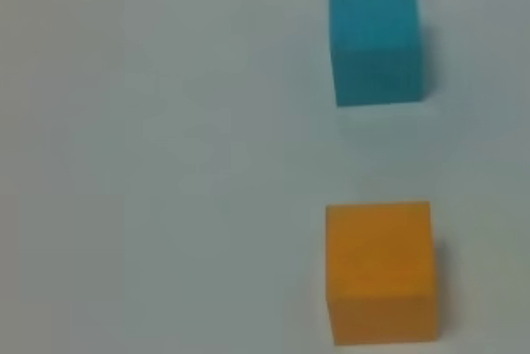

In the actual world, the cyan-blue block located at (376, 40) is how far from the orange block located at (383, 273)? 11.7cm.
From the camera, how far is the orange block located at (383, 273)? 36.4cm.
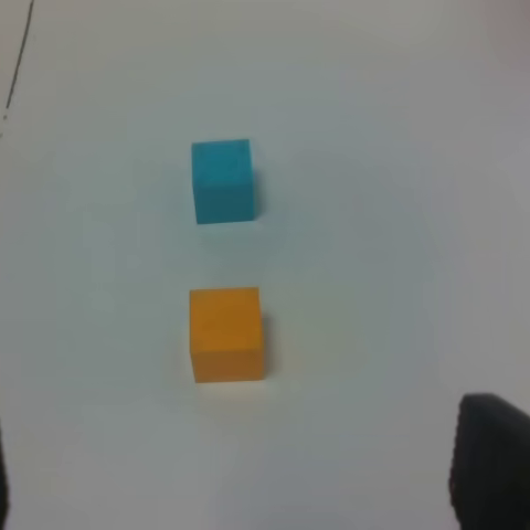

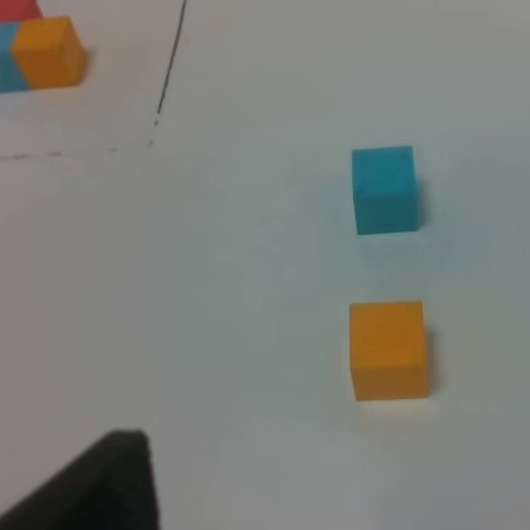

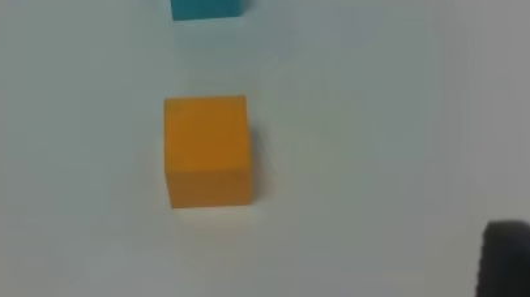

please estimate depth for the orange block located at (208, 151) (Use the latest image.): 36.3cm.
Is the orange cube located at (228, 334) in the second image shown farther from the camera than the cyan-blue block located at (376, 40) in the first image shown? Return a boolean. False
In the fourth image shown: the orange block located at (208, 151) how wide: 4.0cm.
